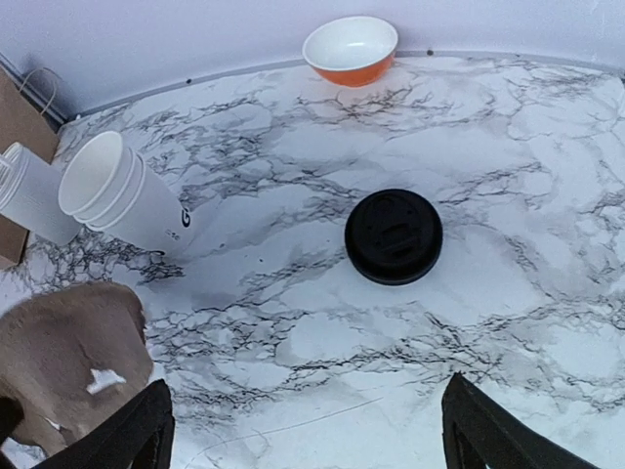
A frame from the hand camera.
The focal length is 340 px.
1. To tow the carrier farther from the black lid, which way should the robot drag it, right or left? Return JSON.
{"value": "left"}
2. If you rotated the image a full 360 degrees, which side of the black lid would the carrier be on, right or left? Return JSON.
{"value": "left"}
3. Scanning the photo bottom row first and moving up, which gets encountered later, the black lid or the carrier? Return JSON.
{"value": "the black lid"}
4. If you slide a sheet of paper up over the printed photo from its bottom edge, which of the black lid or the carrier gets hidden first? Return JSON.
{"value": "the carrier"}
